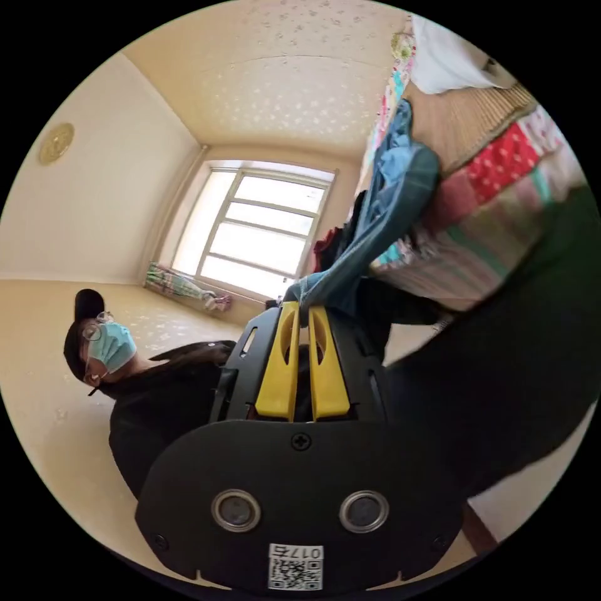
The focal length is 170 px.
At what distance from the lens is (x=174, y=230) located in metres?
2.098

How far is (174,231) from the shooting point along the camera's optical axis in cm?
209.9

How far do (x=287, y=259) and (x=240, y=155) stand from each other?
1.821m

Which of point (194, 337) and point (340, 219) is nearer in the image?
point (194, 337)

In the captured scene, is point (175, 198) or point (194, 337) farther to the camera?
point (175, 198)

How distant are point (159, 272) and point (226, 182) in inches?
67.10

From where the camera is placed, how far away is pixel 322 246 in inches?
41.42

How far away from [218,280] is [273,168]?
179.7 centimetres

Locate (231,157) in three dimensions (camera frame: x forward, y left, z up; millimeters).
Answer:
(1931, 1025, 2281)

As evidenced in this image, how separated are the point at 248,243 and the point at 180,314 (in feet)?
4.127

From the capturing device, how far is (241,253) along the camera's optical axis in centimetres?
221.5

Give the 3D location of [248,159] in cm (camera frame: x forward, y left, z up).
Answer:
(191.3, 73.5, 215.3)

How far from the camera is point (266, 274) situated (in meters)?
2.164

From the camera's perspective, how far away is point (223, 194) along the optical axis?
2196 millimetres

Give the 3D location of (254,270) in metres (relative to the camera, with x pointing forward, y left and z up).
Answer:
(2.190, 0.589, 0.500)

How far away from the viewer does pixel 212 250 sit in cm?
226.4

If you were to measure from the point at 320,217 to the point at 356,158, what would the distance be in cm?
97.6

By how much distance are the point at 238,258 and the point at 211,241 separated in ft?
1.769

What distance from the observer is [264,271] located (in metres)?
2.168

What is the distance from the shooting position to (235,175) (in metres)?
2.166

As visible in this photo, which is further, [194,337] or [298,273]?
[298,273]
